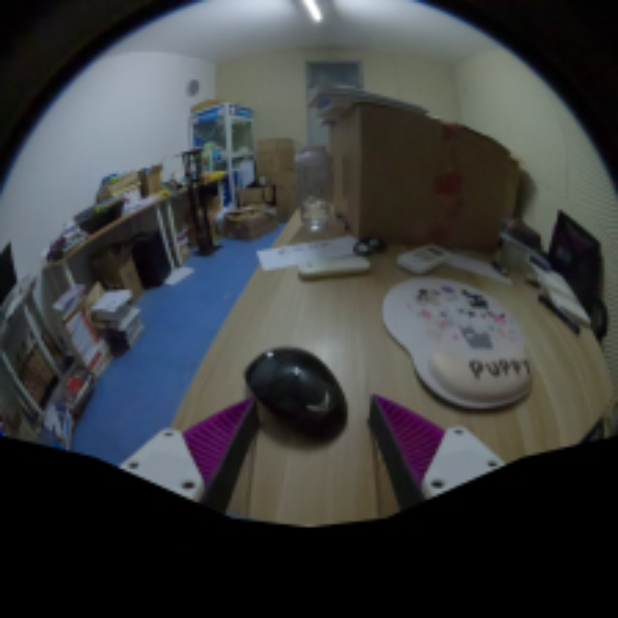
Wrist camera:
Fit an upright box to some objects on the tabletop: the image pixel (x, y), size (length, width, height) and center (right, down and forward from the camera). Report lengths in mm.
black computer mouse: [296, 387], [92, 58, 35], [-10, 72, 199] mm

